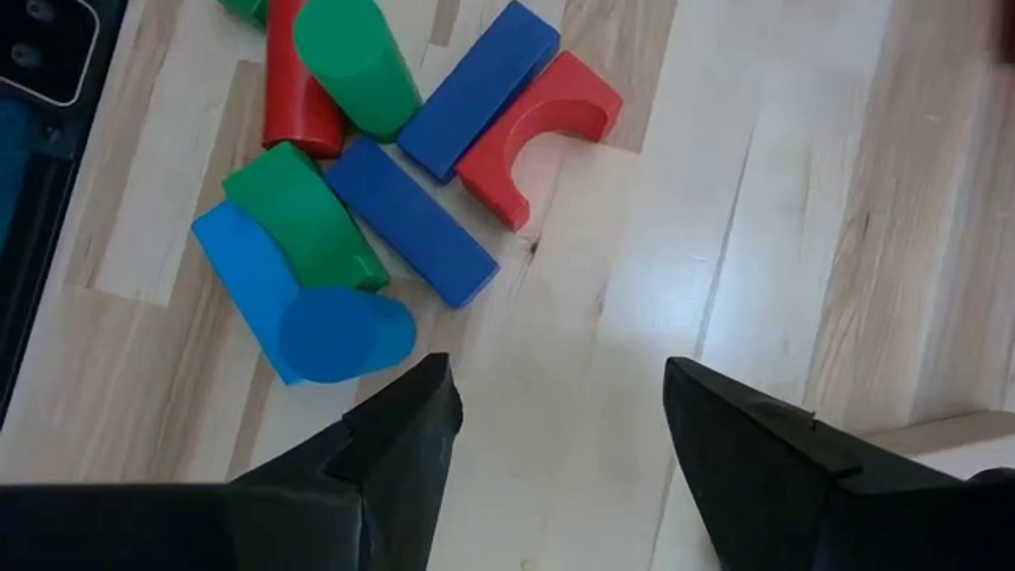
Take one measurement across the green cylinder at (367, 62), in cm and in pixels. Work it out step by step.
Real size ≈ 2.6 cm
Edges: (323, 85), (396, 48)
Size in pixels = sqrt((396 - 323)^2 + (85 - 48)^2) = 82 px
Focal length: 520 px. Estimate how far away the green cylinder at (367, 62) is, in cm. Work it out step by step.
Depth = focal length * real size / size in pixels = 520 * 2.6 / 82 = 16.5 cm
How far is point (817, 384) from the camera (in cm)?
20.8
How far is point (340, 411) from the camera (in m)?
0.212
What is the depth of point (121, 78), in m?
0.221
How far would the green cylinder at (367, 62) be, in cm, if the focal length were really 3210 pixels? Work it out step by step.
Depth = focal length * real size / size in pixels = 3210 * 2.6 / 82 = 101.8 cm
